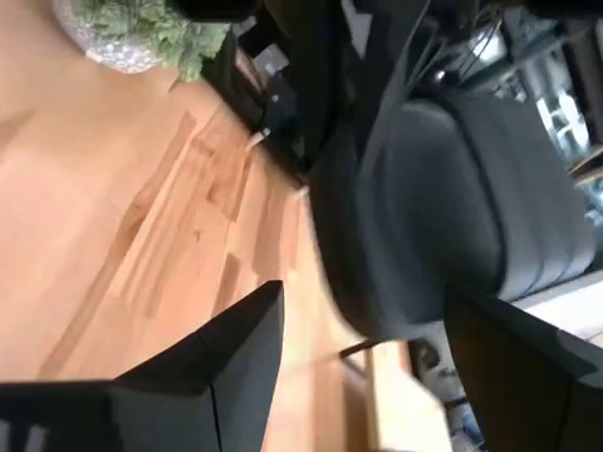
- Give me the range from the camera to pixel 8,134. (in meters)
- 0.278 m
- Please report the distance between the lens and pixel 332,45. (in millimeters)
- 142 mm
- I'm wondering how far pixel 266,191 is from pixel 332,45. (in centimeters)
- 40.0 cm
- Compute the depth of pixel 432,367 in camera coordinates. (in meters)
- 0.690 m
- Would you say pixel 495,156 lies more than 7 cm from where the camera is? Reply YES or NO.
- YES
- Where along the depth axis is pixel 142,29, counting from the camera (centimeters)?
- 31.7 cm
